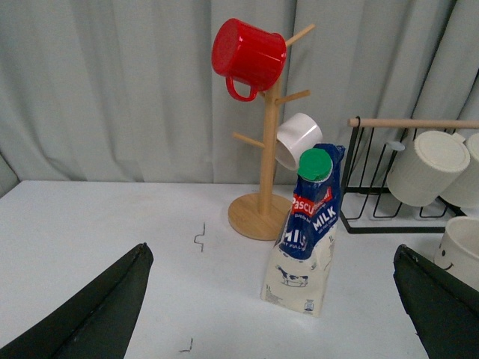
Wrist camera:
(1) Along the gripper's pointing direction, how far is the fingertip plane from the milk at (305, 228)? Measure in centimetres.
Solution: approx. 15.8 cm
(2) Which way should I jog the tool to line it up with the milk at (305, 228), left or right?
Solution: right
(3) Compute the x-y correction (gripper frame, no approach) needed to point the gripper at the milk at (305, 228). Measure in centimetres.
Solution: right: 5.8 cm and down: 11.8 cm
